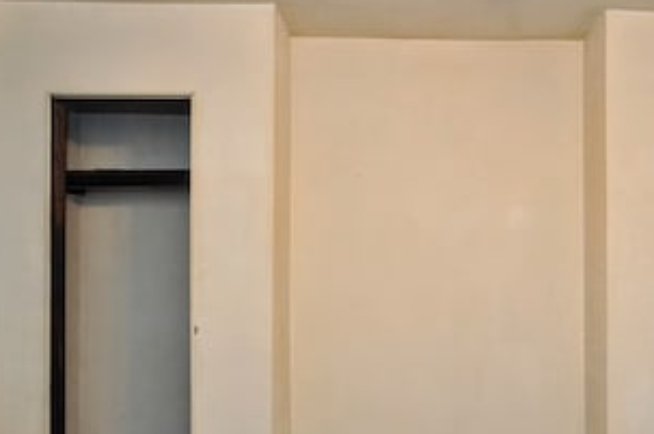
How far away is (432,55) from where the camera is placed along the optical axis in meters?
3.24

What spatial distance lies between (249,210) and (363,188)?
0.61 m

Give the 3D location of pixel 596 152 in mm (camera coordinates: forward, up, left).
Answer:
(2875, 301, -1236)

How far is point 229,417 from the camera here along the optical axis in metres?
2.89

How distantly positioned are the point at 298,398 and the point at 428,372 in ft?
2.08

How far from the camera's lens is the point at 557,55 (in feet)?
10.3

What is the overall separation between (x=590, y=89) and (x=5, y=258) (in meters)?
2.66

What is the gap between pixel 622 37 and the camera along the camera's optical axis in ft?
8.99

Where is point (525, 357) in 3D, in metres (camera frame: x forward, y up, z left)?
(3.10, -0.69, -0.98)

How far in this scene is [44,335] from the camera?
9.89 feet

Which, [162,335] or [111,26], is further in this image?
[162,335]

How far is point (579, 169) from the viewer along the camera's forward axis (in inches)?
122

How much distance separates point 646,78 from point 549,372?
1452 mm

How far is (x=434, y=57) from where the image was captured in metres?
3.24

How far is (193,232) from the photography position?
116 inches

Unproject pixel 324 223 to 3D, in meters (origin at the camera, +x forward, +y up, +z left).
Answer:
(3.27, -0.04, -0.01)

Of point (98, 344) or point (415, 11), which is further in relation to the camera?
point (98, 344)

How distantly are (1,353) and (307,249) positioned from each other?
1.33 meters

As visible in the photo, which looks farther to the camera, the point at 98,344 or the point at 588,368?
the point at 98,344

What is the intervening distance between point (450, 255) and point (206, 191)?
1.16 m

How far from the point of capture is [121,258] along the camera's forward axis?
3.73 m
